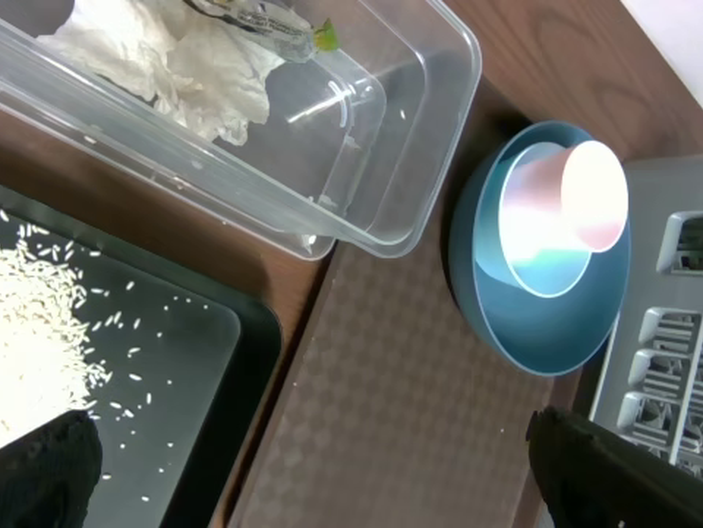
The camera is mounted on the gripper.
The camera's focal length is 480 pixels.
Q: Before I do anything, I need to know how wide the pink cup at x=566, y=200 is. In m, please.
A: 0.091 m
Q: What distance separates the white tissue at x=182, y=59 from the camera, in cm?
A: 24.0 cm
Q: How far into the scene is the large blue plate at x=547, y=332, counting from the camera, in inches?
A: 16.2 in
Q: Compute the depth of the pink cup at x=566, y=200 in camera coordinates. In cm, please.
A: 31.1 cm
